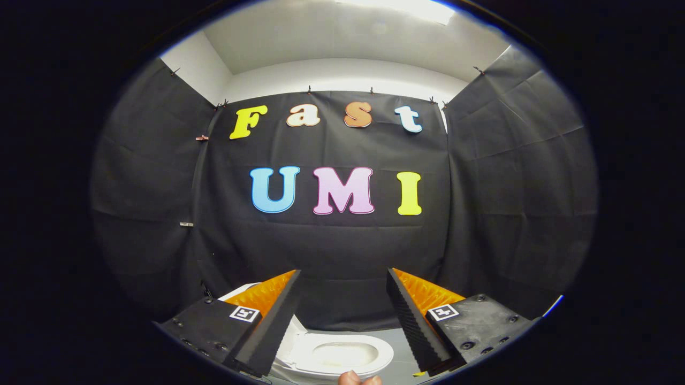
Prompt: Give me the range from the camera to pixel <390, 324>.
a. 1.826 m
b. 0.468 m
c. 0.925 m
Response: c. 0.925 m

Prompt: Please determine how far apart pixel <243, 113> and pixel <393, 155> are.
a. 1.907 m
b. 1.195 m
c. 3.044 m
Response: b. 1.195 m

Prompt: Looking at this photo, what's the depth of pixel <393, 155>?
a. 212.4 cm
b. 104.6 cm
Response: b. 104.6 cm

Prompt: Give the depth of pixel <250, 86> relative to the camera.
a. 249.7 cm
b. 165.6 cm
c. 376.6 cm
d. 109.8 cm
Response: d. 109.8 cm

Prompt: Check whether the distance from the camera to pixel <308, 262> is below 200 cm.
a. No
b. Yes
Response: b. Yes

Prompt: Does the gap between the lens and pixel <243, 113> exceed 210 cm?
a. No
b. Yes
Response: a. No

